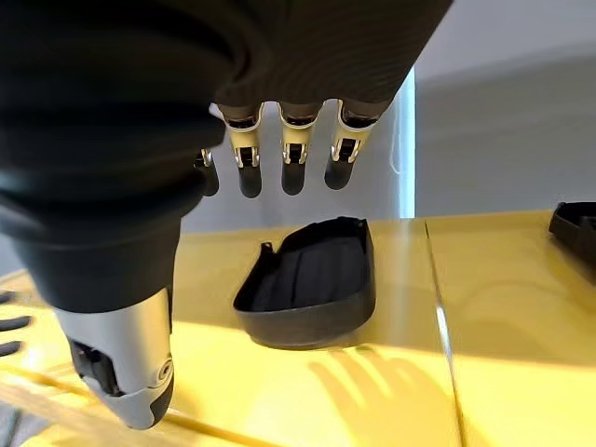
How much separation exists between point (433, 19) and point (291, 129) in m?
0.092

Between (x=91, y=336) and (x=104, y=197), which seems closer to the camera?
(x=104, y=197)

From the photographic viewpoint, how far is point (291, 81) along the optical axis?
7.7 centimetres

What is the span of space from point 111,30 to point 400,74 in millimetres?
70

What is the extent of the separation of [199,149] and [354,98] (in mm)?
50

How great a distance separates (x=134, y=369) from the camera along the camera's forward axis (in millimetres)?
77

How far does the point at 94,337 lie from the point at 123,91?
5.7 centimetres

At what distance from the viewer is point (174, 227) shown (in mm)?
66

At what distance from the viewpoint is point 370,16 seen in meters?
0.061

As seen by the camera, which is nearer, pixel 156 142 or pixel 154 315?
pixel 156 142

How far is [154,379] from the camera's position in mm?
83

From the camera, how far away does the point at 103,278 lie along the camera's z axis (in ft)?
0.201

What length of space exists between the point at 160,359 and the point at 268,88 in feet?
0.261

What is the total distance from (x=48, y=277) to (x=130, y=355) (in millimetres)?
29

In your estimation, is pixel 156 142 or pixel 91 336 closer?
pixel 156 142

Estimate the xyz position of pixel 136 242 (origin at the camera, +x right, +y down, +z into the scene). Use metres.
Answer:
(-0.030, 0.001, 0.060)

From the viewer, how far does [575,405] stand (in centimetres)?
13.4

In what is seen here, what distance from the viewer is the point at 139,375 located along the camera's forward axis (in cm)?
7.9

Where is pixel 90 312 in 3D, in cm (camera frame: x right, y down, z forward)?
(-4.3, 1.7, 6.6)

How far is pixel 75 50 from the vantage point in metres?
0.040

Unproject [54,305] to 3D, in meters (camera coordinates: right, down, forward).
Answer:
(-0.050, 0.015, 0.065)
